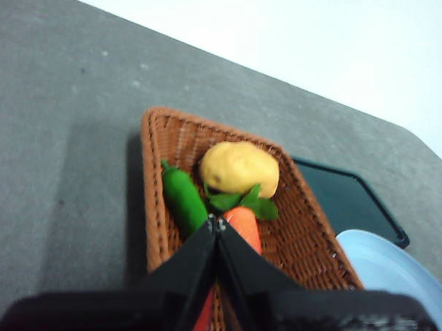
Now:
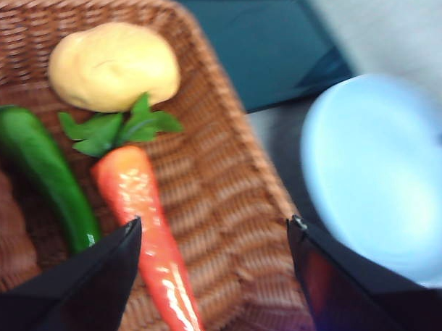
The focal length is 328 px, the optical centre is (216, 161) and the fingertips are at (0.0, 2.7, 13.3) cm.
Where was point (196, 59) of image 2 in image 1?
[292, 177]
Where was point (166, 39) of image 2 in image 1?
[276, 160]
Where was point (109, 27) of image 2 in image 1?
[244, 143]
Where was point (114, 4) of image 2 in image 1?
[244, 137]
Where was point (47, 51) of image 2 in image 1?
[197, 152]
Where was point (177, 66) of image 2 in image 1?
[279, 178]
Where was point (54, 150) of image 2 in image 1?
[200, 198]
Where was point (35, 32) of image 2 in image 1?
[196, 140]
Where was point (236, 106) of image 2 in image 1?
[320, 210]
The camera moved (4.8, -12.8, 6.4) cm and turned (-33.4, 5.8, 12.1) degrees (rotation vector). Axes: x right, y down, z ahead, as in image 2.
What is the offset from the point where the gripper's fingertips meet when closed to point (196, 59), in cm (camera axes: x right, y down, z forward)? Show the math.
Match in image 1: (292, 177)
Lens distortion: small
Without the rotation = (292, 177) rotated by (33.4, -5.8, -12.1) degrees = (246, -46)
Parallax in y = -46 - 59 = -105 px
Pixels from centre = -46 - 161 = -207 px
Depth = (focal length * move down - pixels from centre * move ahead) / parallax = (328 * (-12.8) - (-207) * 6.4) / (-105) = (-4198.4 - (-1324.8)) / (-105) = -2873.6 / (-105) = 27.4 cm
Right of the camera = (x - centre x) * depth / focal length = (196 - 216) * 27.4 / 328 = -1.7 cm
Down from the camera = (y - centre y) * depth / focal length = (59 - 161) * 27.4 / 328 = -8.5 cm
From the fingertips = (right, down, depth) - fingertips = (-1.7, -8.5, 27.4) - (0.0, 2.7, 13.3) = (-1.7, -11.2, 14.1) cm
If I closed now, would that point be between the fingertips? no
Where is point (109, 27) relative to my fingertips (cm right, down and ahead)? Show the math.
Match in image 1: (244, 143)
Lens distortion: small
Without the rotation = (244, 143) rotated by (33.4, -5.8, -12.1) degrees = (183, -84)
Parallax in y = -84 - 27 = -111 px
Pixels from centre = -84 - 161 = -245 px
Depth = (focal length * move down - pixels from centre * move ahead) / parallax = (328 * (-12.8) - (-245) * 6.4) / (-111) = (-4198.4 - (-1568)) / (-111) = -2630.4 / (-111) = 23.7 cm
Right of the camera = (x - centre x) * depth / focal length = (109 - 216) * 23.7 / 328 = -7.7 cm
Down from the camera = (y - centre y) * depth / focal length = (27 - 161) * 23.7 / 328 = -9.7 cm
From the fingertips = (right, down, depth) - fingertips = (-7.7, -9.7, 23.7) - (0.0, 2.7, 13.3) = (-7.7, -12.4, 10.4) cm
If I closed now, would that point be between the fingertips? no
